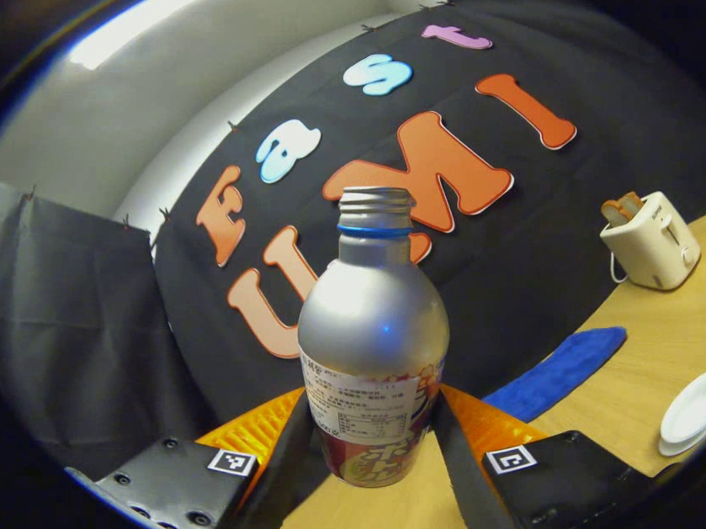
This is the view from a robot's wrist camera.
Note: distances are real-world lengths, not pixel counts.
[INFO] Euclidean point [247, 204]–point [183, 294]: 43 centimetres.
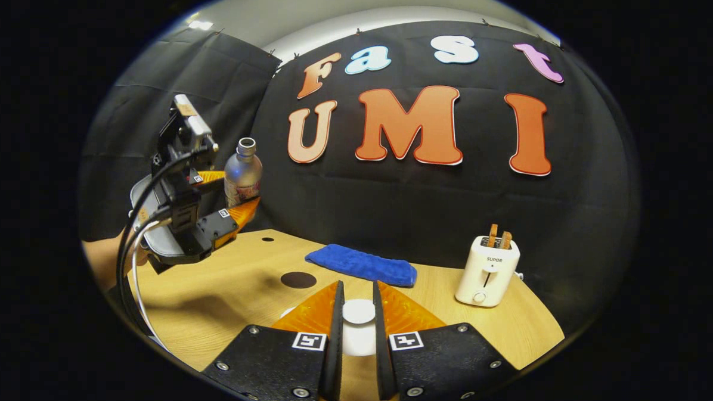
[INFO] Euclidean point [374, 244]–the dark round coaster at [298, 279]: 31 centimetres.
